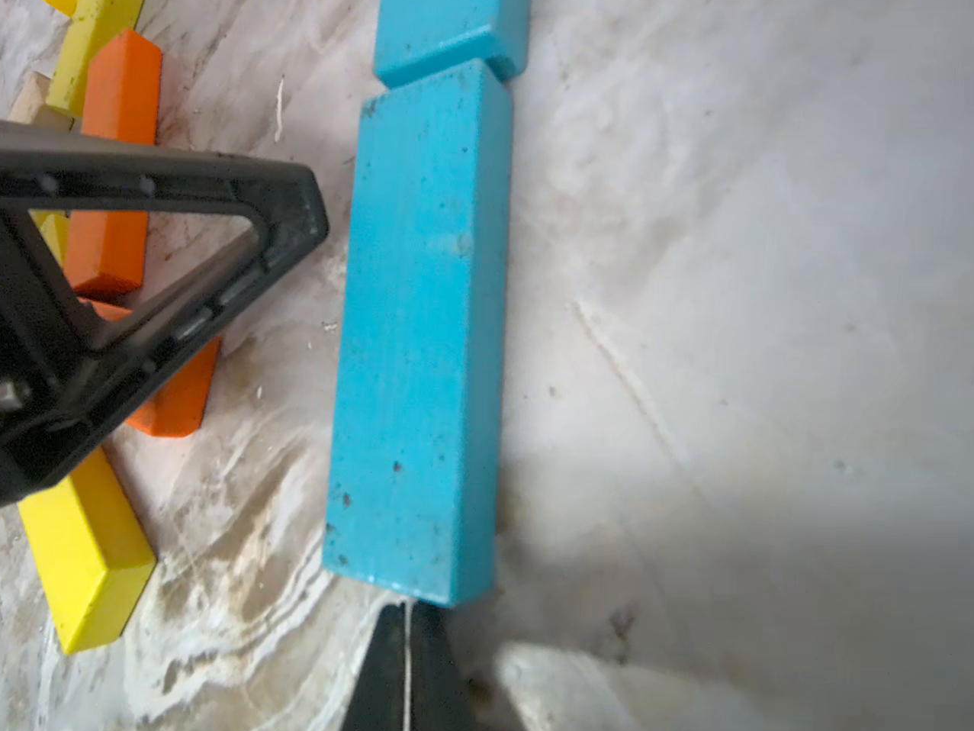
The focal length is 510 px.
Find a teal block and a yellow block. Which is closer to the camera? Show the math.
Teal block: at (418, 397), depth ≈ 8.9 cm
Yellow block: at (88, 544), depth ≈ 14.2 cm
Depths: 8.9 < 14.2
Closer to the camera: teal block
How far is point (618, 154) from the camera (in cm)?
9.1
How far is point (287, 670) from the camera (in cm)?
11.5
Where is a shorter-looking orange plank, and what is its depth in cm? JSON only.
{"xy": [169, 417], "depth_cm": 13.8}
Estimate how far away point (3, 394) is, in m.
0.092
